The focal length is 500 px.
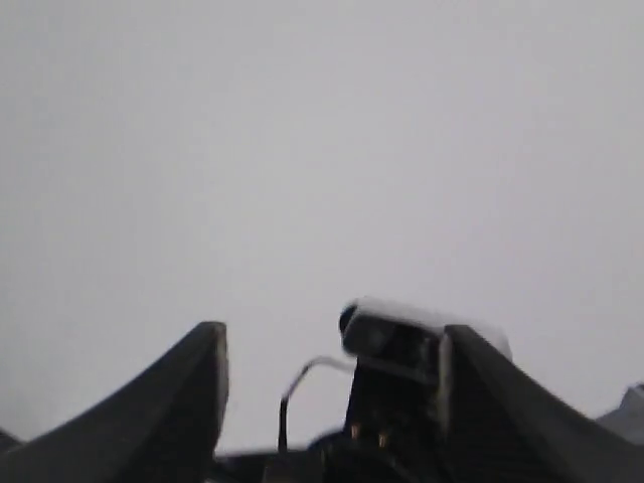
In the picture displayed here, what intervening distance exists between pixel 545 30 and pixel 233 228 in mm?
357

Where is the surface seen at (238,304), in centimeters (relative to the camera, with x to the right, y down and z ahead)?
(-9.6, 9.6, 56.8)

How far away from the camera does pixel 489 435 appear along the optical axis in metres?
0.092

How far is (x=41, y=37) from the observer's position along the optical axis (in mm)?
565

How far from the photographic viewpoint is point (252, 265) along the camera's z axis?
1.819 feet

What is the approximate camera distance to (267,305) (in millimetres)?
559

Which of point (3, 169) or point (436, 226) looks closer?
point (436, 226)

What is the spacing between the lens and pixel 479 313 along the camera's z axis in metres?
0.496

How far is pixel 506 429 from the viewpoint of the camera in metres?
0.084

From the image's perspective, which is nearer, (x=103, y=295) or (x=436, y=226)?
(x=436, y=226)

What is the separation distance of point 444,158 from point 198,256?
293 millimetres

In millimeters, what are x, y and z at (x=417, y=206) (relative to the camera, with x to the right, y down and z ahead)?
(93, -13, 490)

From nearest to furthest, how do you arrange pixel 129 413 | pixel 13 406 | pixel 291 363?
1. pixel 129 413
2. pixel 291 363
3. pixel 13 406

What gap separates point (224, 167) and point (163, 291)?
0.565 ft

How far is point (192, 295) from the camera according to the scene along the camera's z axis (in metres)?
0.581

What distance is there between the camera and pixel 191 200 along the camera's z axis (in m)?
0.558

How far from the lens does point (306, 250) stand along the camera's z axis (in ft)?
1.749

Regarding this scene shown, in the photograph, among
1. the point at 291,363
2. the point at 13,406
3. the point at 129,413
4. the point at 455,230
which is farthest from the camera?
the point at 13,406

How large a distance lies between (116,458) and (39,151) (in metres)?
0.629

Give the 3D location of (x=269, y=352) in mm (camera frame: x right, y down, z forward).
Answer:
(-62, 152, 571)

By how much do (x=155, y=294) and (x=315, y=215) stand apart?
0.225 meters

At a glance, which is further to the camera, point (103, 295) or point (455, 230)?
point (103, 295)

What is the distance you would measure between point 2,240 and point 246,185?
13.73 inches
